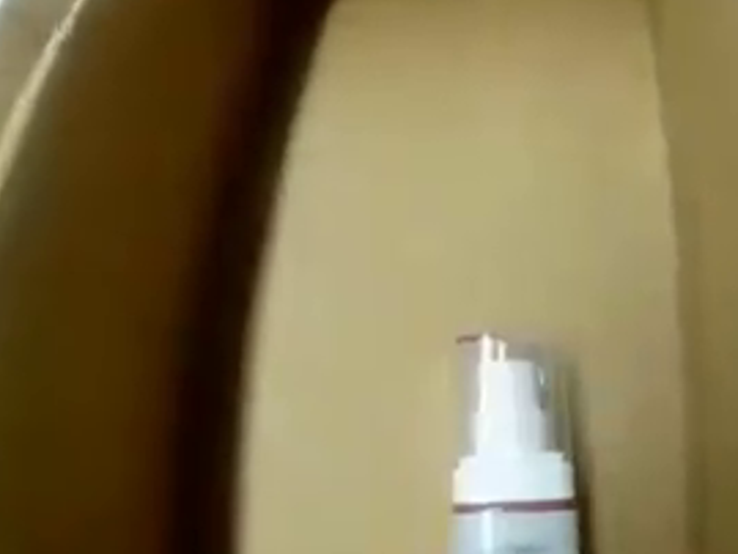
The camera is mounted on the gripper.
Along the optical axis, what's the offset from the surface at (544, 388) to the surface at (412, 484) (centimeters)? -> The gap is 3.1cm.
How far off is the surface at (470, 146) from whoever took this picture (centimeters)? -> I'd say 18.1cm.
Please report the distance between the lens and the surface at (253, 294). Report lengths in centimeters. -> It's roughly 17.9cm from the lens.
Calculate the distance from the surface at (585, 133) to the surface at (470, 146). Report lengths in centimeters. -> Approximately 3.8cm.
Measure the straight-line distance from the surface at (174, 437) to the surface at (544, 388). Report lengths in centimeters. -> 10.5cm
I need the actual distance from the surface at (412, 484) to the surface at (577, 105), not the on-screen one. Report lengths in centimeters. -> Around 13.1cm.
